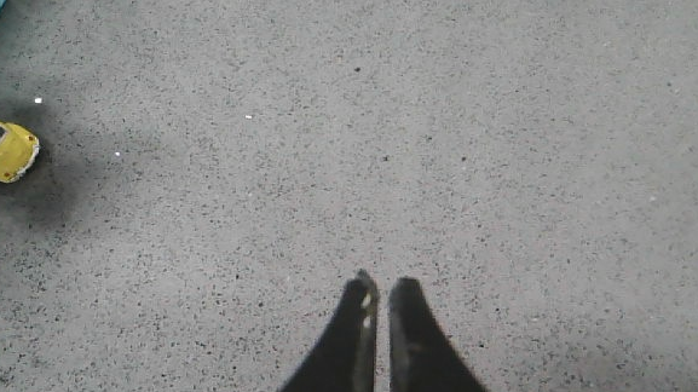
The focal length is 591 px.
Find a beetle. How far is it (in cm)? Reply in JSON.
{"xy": [9, 152], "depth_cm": 43.9}
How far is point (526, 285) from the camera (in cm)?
40.2
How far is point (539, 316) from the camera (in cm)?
39.1
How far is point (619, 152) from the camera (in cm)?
45.1
